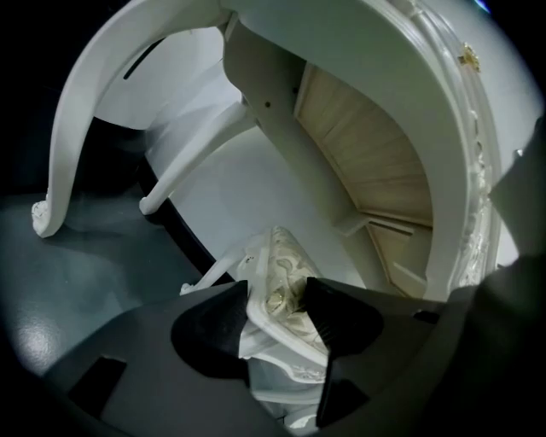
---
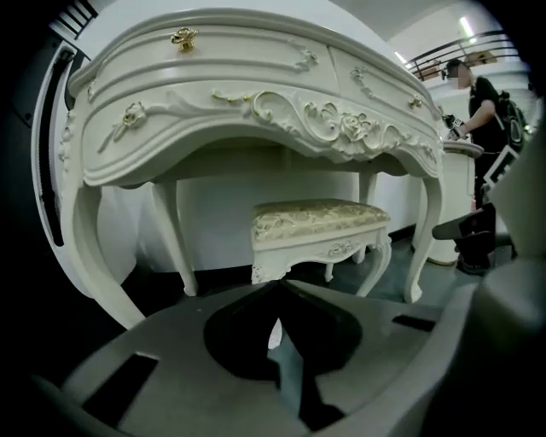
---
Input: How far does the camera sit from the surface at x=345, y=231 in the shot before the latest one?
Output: 12.2 inches
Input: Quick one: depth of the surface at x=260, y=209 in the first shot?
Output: 17.7 inches
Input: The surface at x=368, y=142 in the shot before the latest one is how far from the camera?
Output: 6.4 inches
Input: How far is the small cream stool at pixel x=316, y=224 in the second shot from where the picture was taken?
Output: 8.9 inches
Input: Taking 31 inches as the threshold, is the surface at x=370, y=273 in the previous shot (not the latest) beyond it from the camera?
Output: No
